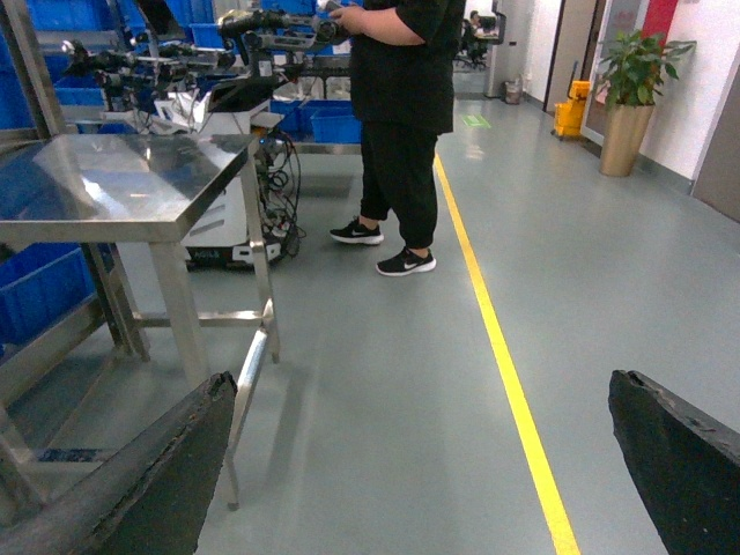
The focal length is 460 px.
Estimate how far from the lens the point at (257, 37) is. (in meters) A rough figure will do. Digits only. 1.7
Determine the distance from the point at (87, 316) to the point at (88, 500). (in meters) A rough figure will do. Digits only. 1.7
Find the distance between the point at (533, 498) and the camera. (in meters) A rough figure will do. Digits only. 1.2
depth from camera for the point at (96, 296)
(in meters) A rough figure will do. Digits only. 1.5
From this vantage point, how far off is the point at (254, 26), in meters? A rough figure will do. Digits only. 1.6
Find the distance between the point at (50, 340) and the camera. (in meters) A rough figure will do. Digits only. 1.3
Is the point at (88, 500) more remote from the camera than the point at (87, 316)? no
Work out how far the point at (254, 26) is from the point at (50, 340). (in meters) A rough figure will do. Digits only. 1.2
